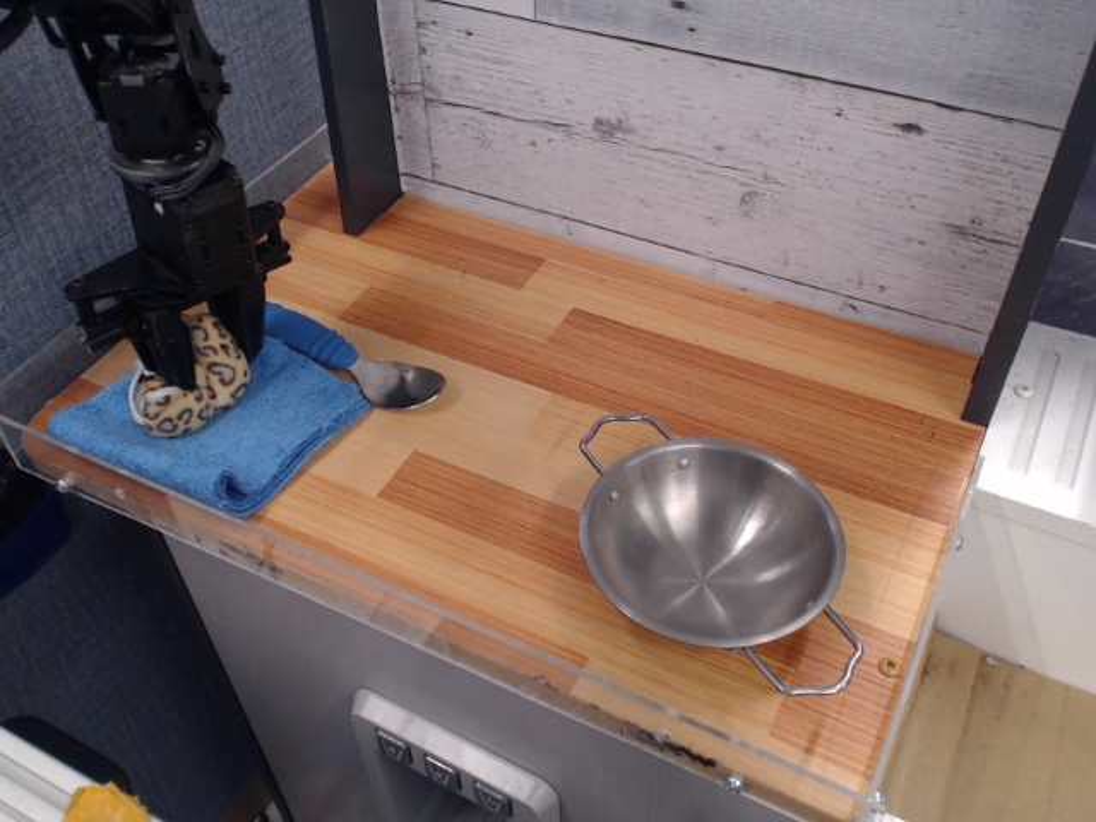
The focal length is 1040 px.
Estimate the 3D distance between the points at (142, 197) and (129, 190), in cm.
1.1
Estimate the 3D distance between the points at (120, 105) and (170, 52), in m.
0.03
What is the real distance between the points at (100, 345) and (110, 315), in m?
0.01
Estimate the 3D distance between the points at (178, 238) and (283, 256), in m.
0.08
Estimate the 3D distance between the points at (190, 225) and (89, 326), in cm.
6.9
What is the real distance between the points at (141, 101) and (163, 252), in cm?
6.2
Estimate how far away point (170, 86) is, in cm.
38.7
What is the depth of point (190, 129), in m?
0.41
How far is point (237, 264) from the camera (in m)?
0.43
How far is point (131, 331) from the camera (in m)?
0.44
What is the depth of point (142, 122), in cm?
39.6
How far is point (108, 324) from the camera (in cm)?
43.1
